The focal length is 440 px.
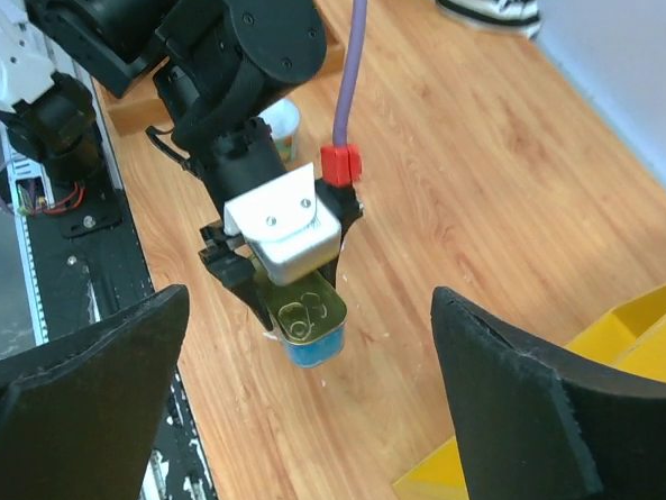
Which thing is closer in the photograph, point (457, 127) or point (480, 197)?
point (480, 197)

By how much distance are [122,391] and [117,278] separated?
44.8 cm

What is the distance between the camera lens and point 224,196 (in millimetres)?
286

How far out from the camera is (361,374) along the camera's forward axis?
1.587ft

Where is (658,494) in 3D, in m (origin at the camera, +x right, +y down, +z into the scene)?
(0.040, 0.030, 0.055)

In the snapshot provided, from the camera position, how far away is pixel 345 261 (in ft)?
1.77

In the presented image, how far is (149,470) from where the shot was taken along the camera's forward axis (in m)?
0.43

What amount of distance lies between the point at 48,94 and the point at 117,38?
0.25 m

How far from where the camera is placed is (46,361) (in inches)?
3.29

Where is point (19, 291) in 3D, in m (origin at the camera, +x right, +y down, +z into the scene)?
(-0.355, 0.047, 0.486)

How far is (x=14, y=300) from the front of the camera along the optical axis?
481 millimetres

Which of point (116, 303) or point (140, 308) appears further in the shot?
point (116, 303)

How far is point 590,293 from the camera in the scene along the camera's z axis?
550mm

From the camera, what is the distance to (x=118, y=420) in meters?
0.10

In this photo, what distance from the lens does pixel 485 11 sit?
0.73m

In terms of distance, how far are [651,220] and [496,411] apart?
0.66m

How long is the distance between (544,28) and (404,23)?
0.823ft

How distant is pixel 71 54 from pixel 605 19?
74.2cm

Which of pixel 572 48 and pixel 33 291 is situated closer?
pixel 33 291

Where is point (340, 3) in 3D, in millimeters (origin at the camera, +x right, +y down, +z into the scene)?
(14, -431, 750)

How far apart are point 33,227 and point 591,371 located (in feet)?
1.98

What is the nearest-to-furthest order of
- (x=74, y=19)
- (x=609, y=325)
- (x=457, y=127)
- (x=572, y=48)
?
(x=74, y=19) < (x=609, y=325) < (x=457, y=127) < (x=572, y=48)

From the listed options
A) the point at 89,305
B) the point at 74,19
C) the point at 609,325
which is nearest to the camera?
the point at 74,19
